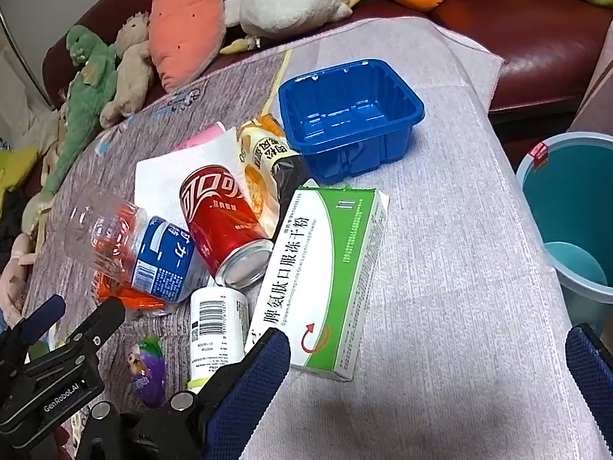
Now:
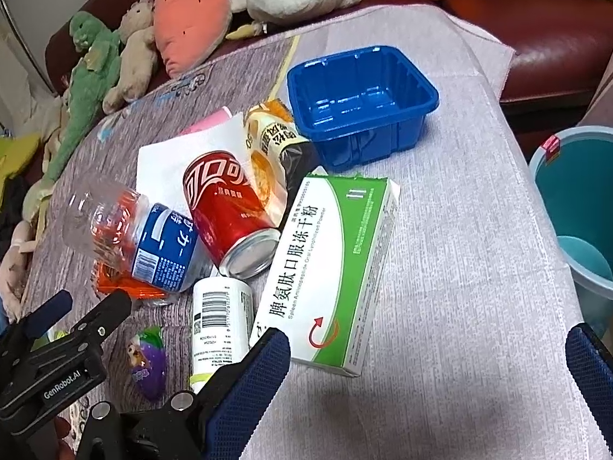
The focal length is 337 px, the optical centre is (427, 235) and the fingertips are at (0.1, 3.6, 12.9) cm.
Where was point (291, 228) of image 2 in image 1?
[284, 239]
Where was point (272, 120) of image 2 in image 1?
[263, 134]
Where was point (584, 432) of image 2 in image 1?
[574, 433]
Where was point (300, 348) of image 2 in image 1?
[293, 353]
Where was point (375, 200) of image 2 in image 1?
[364, 210]
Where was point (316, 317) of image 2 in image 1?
[308, 323]
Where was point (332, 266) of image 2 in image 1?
[323, 275]
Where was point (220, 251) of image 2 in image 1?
[216, 261]
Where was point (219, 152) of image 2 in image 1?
[213, 166]
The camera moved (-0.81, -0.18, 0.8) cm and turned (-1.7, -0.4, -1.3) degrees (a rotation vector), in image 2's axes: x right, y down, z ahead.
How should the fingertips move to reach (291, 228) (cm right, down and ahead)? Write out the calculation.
Match in image 1: (284, 239)
Lens distortion: small
Without the rotation = (284, 239) rotated by (1.7, 0.4, 1.3) degrees = (287, 226)
Parallax in x = 287 - 291 = -4 px, too small to triangulate
Estimated depth ≈ 23.4 cm
Right of the camera ≈ -10.0 cm
Down from the camera ≈ -0.5 cm
Offset = (right, down, depth) - fingertips = (-10.0, -0.5, 23.4) - (0.1, 3.6, 12.9) = (-10.1, -4.1, 10.5) cm
Would closing now pinch that exact spot? no
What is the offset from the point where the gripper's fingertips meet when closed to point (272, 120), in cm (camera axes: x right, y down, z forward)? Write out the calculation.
Match in image 1: (263, 134)
Lens distortion: too large to triangulate
Estimated depth ≈ 23.4 cm
Right of the camera ≈ -12.3 cm
Down from the camera ≈ -9.1 cm
Offset = (right, down, depth) - fingertips = (-12.3, -9.1, 23.4) - (0.1, 3.6, 12.9) = (-12.4, -12.7, 10.5) cm
Would closing now pinch that exact spot? no
